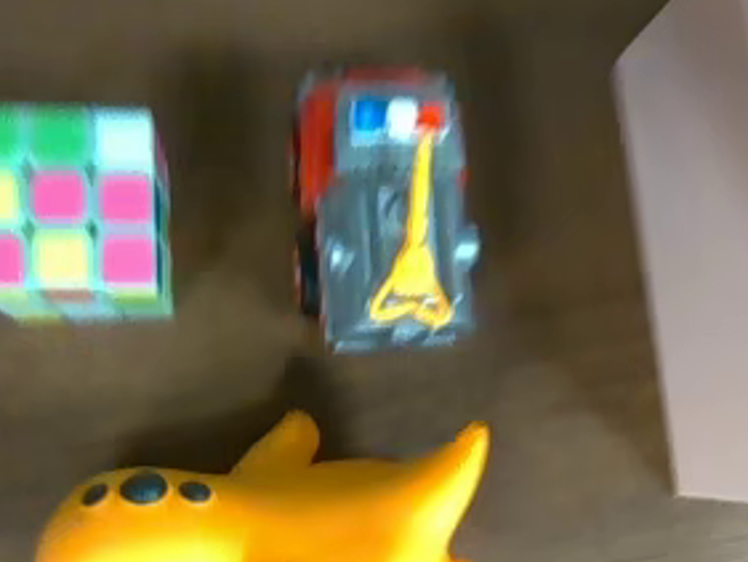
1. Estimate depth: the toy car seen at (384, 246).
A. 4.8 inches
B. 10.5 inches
B. 10.5 inches
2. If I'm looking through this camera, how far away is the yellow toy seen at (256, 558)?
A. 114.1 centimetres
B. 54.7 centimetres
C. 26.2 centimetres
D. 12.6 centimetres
C. 26.2 centimetres
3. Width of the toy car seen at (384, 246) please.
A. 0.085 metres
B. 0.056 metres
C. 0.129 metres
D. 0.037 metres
B. 0.056 metres
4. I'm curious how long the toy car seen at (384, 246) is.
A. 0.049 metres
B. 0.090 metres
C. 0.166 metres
B. 0.090 metres
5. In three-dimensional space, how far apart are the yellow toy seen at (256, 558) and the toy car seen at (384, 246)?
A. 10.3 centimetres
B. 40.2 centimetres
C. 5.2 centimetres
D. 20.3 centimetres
A. 10.3 centimetres
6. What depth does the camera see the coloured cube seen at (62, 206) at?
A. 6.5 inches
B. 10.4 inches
B. 10.4 inches
